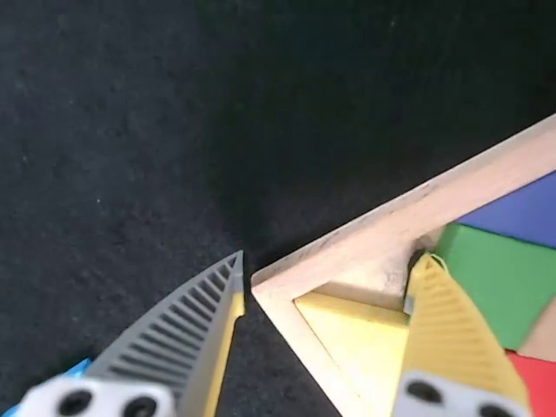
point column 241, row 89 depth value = 103 millimetres.
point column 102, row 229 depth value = 120 millimetres.
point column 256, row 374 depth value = 140 millimetres.
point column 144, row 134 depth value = 108 millimetres.
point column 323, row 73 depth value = 101 millimetres.
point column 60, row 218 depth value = 119 millimetres.
